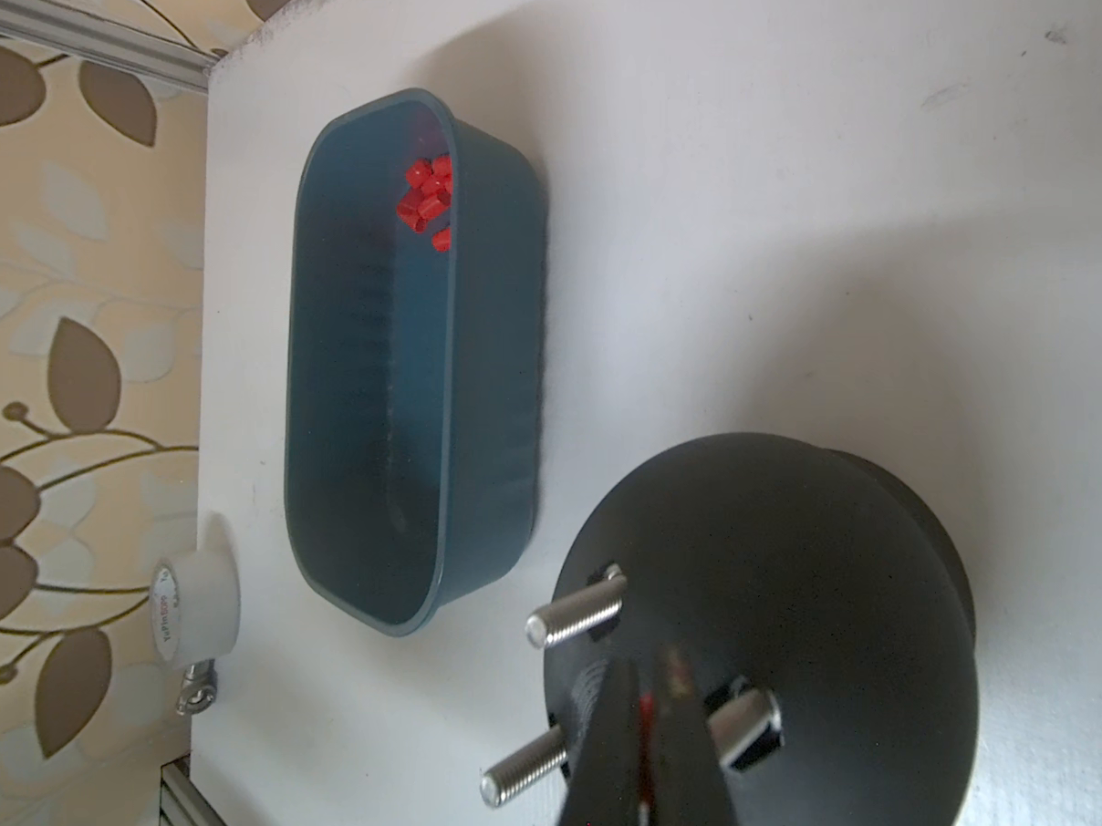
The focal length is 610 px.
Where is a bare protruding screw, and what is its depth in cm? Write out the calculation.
Pixel: (587, 607)
Edge pixels: (529, 641), (626, 582)
Size in pixels = √((626 − 529)² + (641 − 582)²) = 114 px
Real size ≈ 2.6 cm
Distance from the camera = focal length × real size / size in pixels = 610 × 2.6 / 114 = 13.9 cm
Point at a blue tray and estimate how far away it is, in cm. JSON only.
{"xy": [417, 325], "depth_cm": 40.4}
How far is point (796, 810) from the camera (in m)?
0.126
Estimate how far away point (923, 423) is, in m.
0.211
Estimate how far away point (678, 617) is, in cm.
14.0
